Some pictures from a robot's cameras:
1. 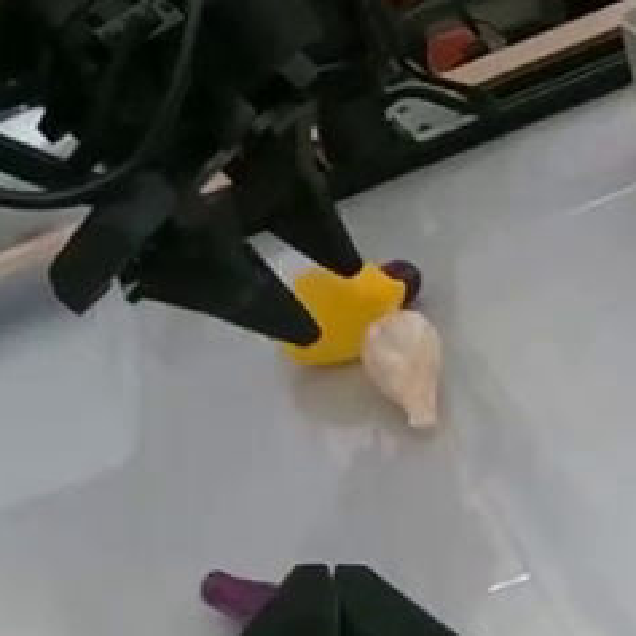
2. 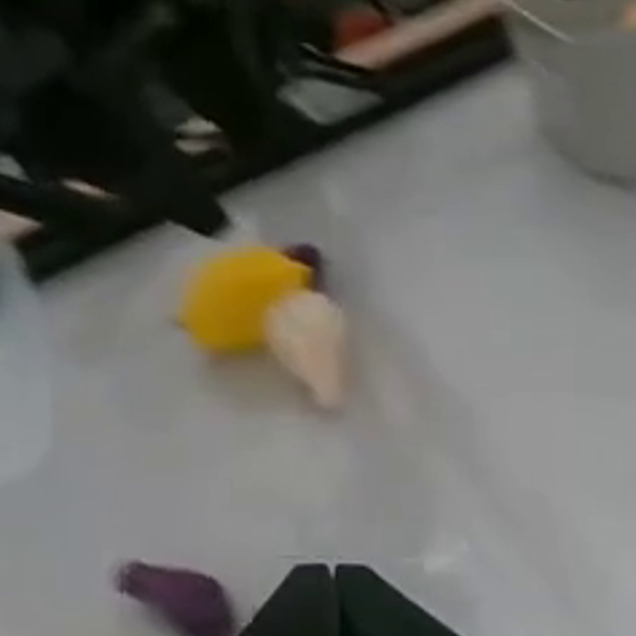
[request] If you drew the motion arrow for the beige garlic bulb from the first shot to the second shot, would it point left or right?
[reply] Left
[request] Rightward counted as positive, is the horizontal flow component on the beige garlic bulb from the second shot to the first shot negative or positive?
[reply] Positive
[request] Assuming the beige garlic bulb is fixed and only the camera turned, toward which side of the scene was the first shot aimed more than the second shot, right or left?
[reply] Left
